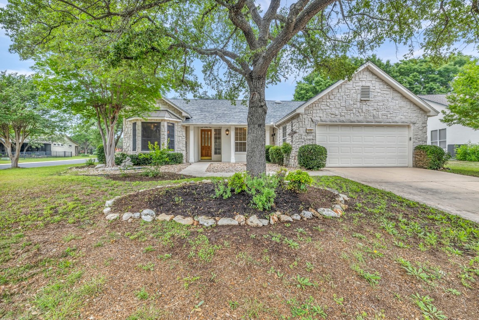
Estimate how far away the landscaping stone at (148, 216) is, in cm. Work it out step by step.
Opposite edges: (140, 215), (156, 215)
Actual size ≈ 24.1 cm
Size in the image = 156 - 140 = 16 px
Focal length ≈ 190 px
Depth = focal length × actual size / size in the image = 190 × 24.1 / 16 = 286.2 cm
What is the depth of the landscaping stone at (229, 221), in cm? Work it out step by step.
Opposite edges: (217, 222), (238, 222)
Actual size ≈ 30.3 cm
Size in the image = 238 - 217 = 21 px
Depth = focal length × actual size / size in the image = 190 × 30.3 / 21 = 274.1 cm
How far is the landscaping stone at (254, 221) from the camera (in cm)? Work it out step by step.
Opposite edges: (246, 222), (262, 222)
Actual size ≈ 22.5 cm
Size in the image = 262 - 246 = 16 px
Depth = focal length × actual size / size in the image = 190 × 22.5 / 16 = 267.2 cm
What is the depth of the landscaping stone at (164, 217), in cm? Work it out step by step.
Opposite edges: (156, 216), (173, 218)
Actual size ≈ 26.3 cm
Size in the image = √((173 - 156)² + (218 - 216)²) = 17 px
Depth = focal length × actual size / size in the image = 190 × 26.3 / 17 = 293.9 cm
